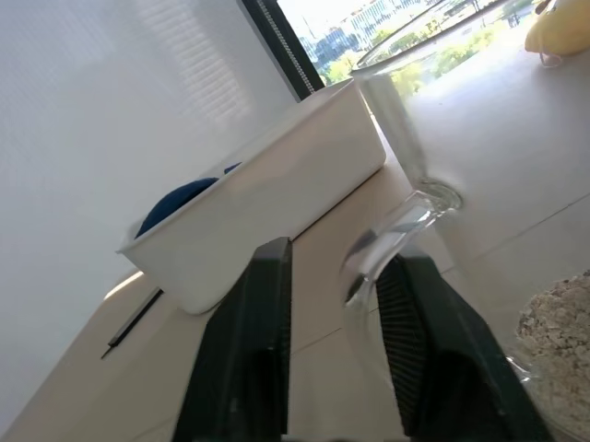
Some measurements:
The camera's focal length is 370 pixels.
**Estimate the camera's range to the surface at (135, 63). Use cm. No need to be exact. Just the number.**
63

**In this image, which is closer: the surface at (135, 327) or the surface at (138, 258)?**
surface at (138, 258)

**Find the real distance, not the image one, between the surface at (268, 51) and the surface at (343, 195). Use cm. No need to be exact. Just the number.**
55

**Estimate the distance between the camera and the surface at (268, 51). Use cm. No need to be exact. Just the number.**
76

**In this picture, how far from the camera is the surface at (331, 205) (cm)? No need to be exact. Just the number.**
33

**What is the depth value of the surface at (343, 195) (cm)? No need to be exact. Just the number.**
34

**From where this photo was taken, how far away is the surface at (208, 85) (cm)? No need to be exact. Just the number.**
70

